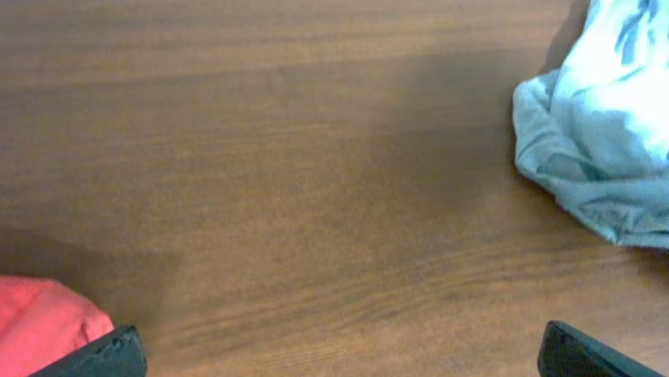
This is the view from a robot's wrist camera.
Of the two, pixel <420, 24> and pixel <517, 199>, which one is farther back?
=> pixel <420, 24>
How far away does pixel <454, 343> sit from the point where this was shot in centimeters? Number only.
=> 30.2
If I'm looking through this camera, how far away is pixel <125, 284> in centimeters? Number only.
=> 30.6
Q: distance between pixel <420, 24> and pixel <44, 238> in centimeters? Number only.
=> 43.9
